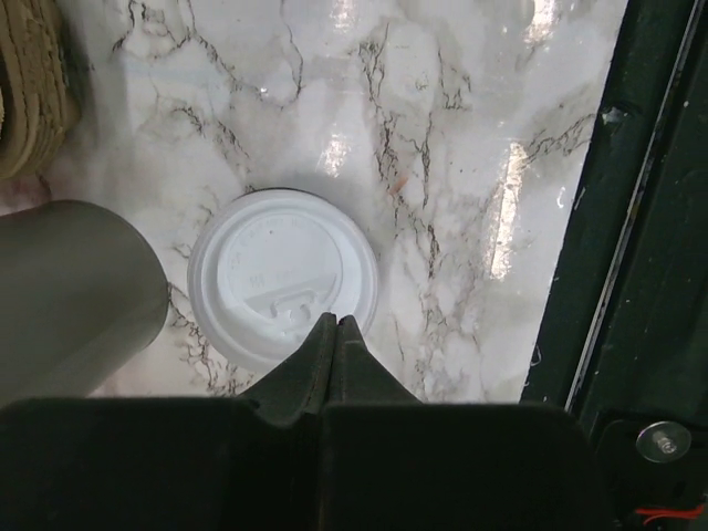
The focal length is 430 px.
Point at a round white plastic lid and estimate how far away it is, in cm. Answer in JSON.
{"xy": [281, 259], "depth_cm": 22.3}
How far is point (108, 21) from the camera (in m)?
0.218
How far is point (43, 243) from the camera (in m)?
0.206
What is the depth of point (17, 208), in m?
0.259
